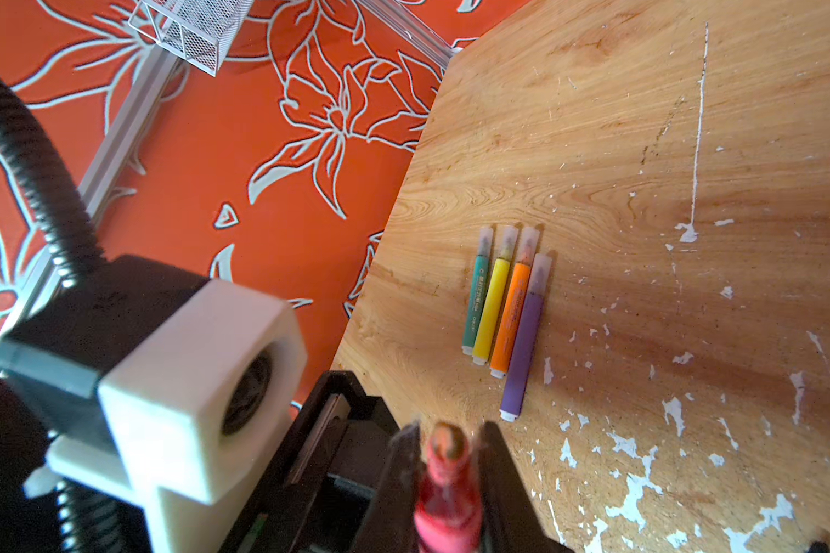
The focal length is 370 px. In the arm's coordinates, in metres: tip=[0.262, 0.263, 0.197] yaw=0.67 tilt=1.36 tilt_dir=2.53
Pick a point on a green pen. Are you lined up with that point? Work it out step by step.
Green pen: at (474, 305)
Going straight down, the gripper lands at: (446, 441)
Error right in the image: about -0.166 m (measured in the arm's xy plane; from this camera angle, the point appears right of the landing spot)
Error up in the image: about 0.184 m
Image right, in the arm's axes = (cos(yaw), sin(yaw)) = (cos(0.67), sin(0.67)) = (0.784, 0.621)
Image up, in the arm's axes = (-sin(yaw), cos(yaw)) = (-0.621, 0.784)
Move = error right * image right + error up * image up = -0.166 * (0.784, 0.621) + 0.184 * (-0.621, 0.784) = (-0.244, 0.041) m
New position = tip + move = (0.262, 0.263) + (-0.244, 0.041) = (0.018, 0.304) m
Distance to move = sqrt((-0.244)^2 + 0.041^2) = 0.247 m
Lined up (within 0.02 m)? 0.247 >= 0.02, so no
